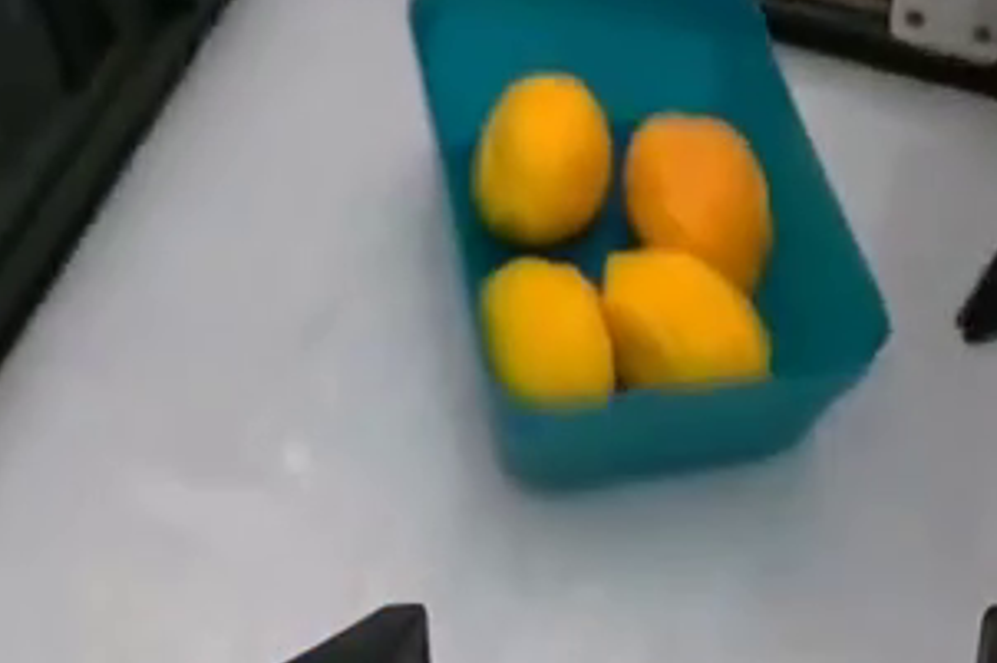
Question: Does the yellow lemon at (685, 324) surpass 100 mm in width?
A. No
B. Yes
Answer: A.

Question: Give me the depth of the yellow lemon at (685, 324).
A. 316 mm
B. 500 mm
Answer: A.

